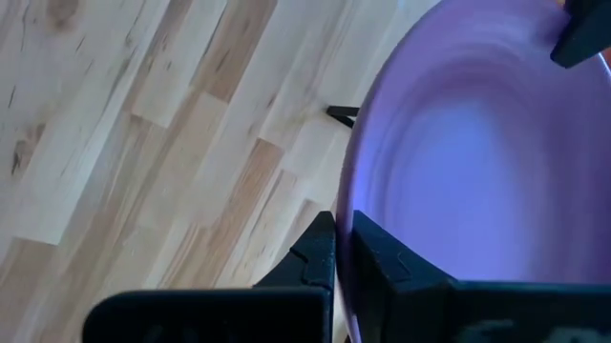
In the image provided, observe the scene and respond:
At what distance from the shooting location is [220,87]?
1.056ft

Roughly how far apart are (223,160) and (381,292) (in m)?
0.301

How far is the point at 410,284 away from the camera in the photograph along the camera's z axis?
59mm

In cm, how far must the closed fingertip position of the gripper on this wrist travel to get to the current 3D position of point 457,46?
8.8

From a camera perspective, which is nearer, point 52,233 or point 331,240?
point 331,240

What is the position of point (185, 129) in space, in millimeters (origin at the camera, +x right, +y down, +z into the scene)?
(-129, -44, 317)

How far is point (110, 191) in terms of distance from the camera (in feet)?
0.987

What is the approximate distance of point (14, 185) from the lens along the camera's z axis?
0.267 metres

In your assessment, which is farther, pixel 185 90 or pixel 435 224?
pixel 185 90

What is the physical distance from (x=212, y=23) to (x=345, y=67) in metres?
0.159

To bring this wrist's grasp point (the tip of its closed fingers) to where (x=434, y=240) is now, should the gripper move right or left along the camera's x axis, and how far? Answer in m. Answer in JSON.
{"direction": "right", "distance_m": 0.046}

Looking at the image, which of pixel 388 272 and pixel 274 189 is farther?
pixel 274 189

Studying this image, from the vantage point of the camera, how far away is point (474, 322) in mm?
37

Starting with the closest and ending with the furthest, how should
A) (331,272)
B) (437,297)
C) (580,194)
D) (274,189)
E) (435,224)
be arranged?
1. (437,297)
2. (331,272)
3. (435,224)
4. (580,194)
5. (274,189)

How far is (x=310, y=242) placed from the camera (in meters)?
0.079

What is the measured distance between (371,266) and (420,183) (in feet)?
0.251

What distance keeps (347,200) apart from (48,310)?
14.45 inches

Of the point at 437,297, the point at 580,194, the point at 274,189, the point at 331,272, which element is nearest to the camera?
the point at 437,297

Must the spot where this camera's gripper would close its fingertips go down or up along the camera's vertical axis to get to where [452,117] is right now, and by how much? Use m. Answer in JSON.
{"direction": "up", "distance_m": 0.044}

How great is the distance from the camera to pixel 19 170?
267 mm

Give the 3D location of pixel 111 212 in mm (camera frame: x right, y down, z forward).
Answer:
(-200, 41, 306)

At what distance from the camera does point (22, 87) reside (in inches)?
10.01

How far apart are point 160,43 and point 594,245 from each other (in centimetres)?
36.0

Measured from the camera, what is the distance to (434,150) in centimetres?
14.0

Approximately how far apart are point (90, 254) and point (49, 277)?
0.039m

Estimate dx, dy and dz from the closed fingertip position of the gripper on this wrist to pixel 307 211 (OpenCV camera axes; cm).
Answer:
(-1.6, 3.2, 29.8)

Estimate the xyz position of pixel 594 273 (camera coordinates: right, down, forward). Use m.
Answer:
(0.155, 0.056, 0.169)
